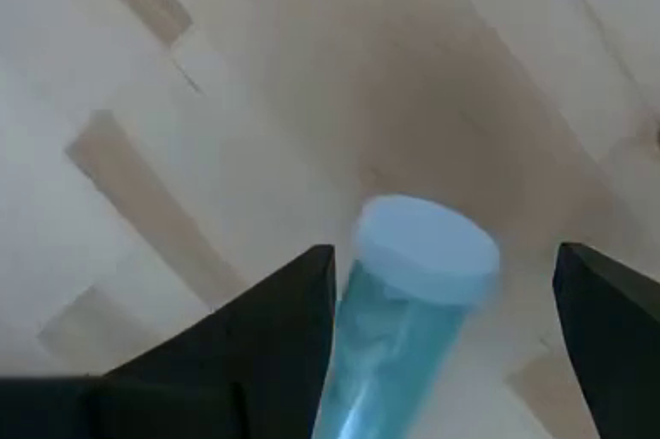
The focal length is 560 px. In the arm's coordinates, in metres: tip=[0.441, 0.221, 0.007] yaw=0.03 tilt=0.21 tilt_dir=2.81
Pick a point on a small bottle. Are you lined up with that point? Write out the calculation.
Small bottle: at (426, 270)
Going straight down, the gripper lands at: (452, 261)
Offset right in the image: about -0.005 m
Offset up in the image: about -0.002 m
Image right, in the arm's axes = (cos(yaw), sin(yaw)) = (cos(0.03), sin(0.03)) = (1.000, 0.030)
Image up, in the arm's axes = (-sin(yaw), cos(yaw)) = (-0.030, 1.000)
Move = offset right * image right + offset up * image up = -0.005 * (1.000, 0.030) + (-0.002) * (-0.030, 1.000) = (-0.005, -0.002) m
Goal = tip + move = (0.441, 0.221) + (-0.005, -0.002) = (0.436, 0.219) m
Distance to move = sqrt((-0.005)^2 + (-0.002)^2) = 0.005 m
Lined up (within 0.02 m)? 0.005 < 0.02, so yes
